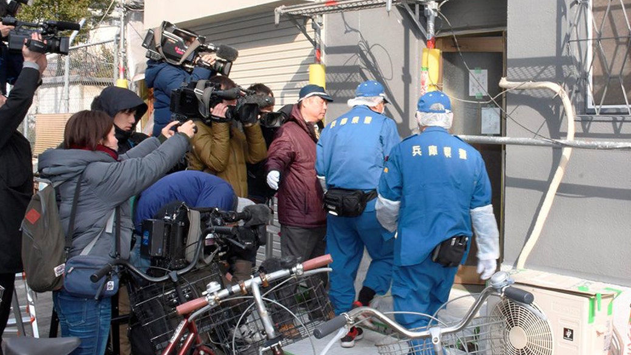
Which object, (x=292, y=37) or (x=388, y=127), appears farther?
(x=292, y=37)

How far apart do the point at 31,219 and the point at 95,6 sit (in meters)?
18.8

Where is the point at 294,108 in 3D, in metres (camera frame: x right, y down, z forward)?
(-0.19, -0.61, 6.08)

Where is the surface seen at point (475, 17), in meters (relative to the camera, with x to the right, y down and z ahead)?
(1.58, -1.57, 6.80)

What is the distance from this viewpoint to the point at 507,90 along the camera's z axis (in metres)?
5.94

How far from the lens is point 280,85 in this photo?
8.44 m

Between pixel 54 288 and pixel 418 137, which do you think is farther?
pixel 418 137

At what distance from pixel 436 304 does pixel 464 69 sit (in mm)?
3310

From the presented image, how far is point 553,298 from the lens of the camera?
153 inches

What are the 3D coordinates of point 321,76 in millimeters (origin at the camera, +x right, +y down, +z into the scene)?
(59, -1054, 7139)

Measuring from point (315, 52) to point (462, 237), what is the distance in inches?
147

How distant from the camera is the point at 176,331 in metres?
3.39

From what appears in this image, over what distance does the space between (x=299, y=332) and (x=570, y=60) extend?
367 centimetres

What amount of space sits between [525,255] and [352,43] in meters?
3.03

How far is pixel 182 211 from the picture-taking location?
3.57 metres

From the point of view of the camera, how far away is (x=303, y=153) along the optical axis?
5.87 meters

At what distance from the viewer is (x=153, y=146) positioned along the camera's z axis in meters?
4.33

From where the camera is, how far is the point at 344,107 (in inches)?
300

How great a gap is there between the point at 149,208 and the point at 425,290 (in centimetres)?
179

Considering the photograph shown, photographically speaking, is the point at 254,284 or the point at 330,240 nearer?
the point at 254,284

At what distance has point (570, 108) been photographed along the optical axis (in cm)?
541

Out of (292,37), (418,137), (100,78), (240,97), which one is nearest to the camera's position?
(418,137)

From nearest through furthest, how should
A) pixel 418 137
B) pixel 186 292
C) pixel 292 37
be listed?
1. pixel 186 292
2. pixel 418 137
3. pixel 292 37
